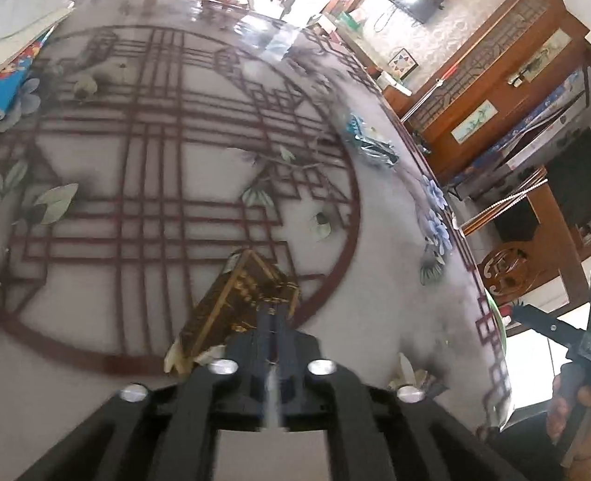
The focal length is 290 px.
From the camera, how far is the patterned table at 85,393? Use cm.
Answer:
That's 10.1 cm.
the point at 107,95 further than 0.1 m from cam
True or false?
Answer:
true
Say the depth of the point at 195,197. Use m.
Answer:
Roughly 0.194 m from the viewpoint.
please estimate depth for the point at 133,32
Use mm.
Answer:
It's 254 mm away.
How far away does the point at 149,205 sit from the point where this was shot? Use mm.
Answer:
Around 171 mm.
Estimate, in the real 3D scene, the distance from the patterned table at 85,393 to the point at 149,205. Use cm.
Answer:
12.5 cm
